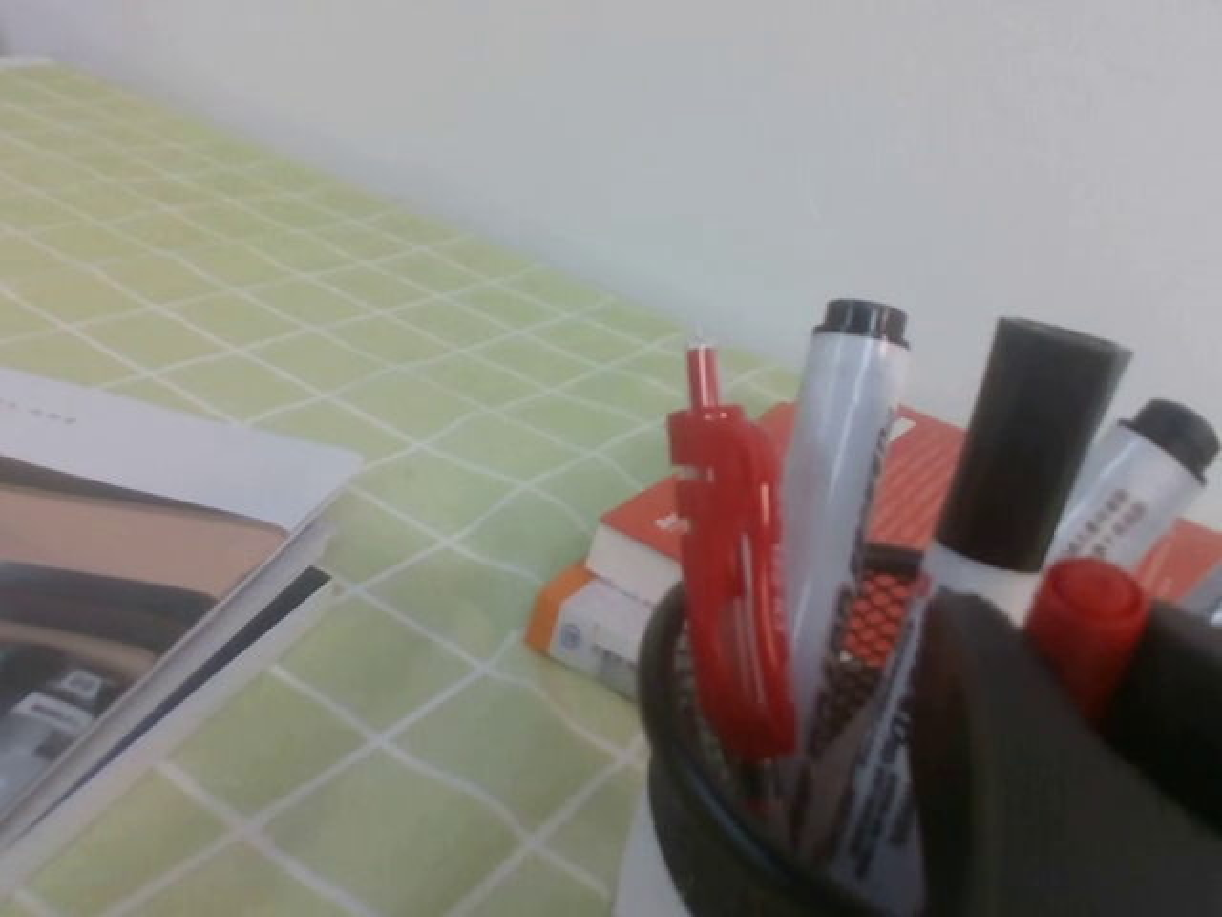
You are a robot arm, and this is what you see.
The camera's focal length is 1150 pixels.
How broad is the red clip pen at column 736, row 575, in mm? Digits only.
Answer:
14
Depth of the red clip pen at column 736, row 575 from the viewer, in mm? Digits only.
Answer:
159
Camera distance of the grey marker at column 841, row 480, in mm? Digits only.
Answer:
173
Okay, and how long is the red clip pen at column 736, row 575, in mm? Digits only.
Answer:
51
